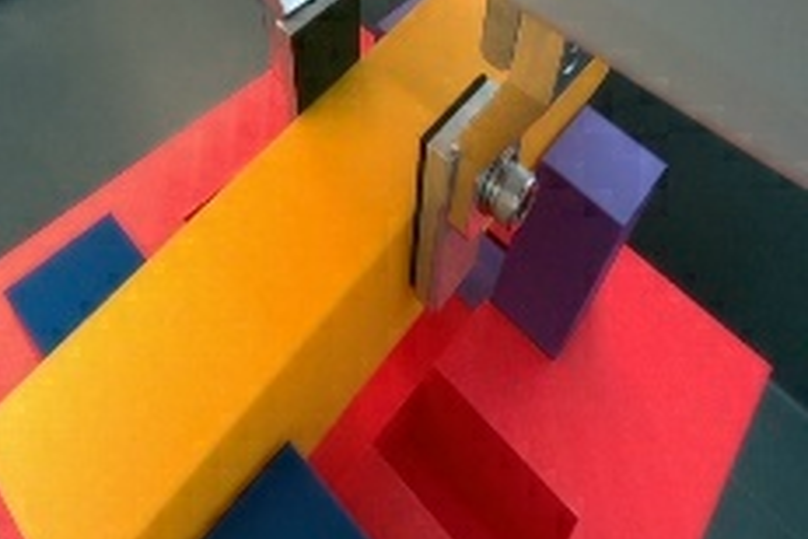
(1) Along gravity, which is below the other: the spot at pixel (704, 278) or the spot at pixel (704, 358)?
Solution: It's the spot at pixel (704, 278).
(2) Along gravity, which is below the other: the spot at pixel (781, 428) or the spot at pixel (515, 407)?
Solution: It's the spot at pixel (781, 428).
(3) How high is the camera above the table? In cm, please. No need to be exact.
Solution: The camera is at 22 centimeters.
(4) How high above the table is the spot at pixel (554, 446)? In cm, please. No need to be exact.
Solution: Its height is 5 centimeters.
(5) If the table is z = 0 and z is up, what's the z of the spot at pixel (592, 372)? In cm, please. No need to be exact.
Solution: It's 5 centimeters up.
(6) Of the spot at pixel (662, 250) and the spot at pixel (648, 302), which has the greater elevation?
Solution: The spot at pixel (648, 302) is higher.
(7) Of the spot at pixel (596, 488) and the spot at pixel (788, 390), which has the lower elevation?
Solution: It's the spot at pixel (788, 390).
